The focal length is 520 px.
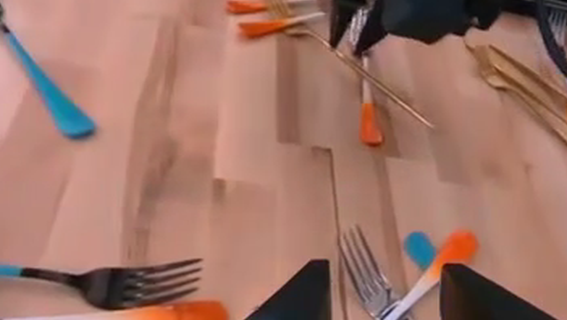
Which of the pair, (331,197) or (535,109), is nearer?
(331,197)

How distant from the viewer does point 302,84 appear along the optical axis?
0.454m

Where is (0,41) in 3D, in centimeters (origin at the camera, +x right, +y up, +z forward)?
(-20.6, 8.7, 41.3)

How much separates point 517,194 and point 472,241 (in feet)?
0.276

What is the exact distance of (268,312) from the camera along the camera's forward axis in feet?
0.262

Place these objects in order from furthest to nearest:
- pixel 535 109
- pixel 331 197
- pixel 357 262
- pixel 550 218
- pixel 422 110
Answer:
pixel 535 109 → pixel 422 110 → pixel 550 218 → pixel 331 197 → pixel 357 262

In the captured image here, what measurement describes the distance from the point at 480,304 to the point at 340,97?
380 mm

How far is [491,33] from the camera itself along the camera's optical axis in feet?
1.920

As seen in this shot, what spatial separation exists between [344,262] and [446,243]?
0.080 meters

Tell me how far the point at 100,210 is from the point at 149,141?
0.066 m

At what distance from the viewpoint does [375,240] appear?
1.166 ft

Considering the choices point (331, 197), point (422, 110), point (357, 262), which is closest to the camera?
point (357, 262)

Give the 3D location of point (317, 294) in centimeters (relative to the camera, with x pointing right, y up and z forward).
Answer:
(0.6, -2.3, 8.7)

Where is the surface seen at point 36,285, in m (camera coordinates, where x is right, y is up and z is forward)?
(-0.131, -0.067, 0.290)

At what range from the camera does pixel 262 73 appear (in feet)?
1.485

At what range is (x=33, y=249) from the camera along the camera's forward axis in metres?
0.305

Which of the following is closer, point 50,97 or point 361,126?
point 50,97

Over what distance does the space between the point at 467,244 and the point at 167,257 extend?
0.670 ft

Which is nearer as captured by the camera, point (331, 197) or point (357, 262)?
point (357, 262)

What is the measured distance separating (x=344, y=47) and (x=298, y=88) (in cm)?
8.2

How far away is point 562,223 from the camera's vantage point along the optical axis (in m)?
0.403

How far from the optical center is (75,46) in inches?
16.80

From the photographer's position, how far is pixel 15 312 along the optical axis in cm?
27.9
